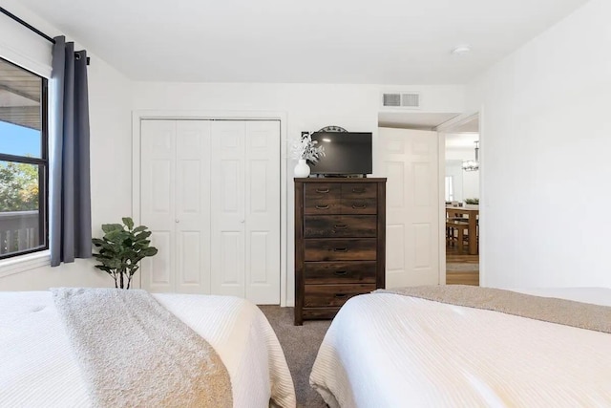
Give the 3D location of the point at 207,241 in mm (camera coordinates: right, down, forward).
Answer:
(-1033, 393, 3396)

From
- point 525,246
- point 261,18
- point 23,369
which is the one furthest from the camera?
point 525,246

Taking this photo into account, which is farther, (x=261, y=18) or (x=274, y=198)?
(x=274, y=198)

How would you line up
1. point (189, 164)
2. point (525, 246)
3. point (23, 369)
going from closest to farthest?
point (23, 369), point (525, 246), point (189, 164)

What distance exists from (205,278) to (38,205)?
1.61 meters

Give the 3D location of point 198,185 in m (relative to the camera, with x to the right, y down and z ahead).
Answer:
(-1.13, -0.19, 3.38)

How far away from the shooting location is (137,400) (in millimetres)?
691

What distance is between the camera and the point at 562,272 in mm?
2188

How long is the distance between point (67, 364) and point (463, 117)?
3.74 m

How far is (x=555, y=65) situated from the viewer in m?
2.22

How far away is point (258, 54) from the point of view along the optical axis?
2656 millimetres

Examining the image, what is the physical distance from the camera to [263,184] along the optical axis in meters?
3.40

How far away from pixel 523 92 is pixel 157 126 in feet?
11.0

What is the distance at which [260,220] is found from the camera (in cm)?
341

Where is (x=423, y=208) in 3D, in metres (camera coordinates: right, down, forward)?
(1.42, 0.06, 3.87)

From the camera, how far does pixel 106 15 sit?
2086 millimetres

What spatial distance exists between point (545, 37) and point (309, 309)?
2.75 meters

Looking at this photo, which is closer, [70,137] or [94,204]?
[70,137]

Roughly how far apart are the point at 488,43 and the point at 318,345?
265 cm

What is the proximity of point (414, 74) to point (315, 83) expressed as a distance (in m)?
0.98

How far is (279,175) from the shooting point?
339 centimetres

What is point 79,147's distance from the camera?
2.39 metres

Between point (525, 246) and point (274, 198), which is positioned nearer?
point (525, 246)
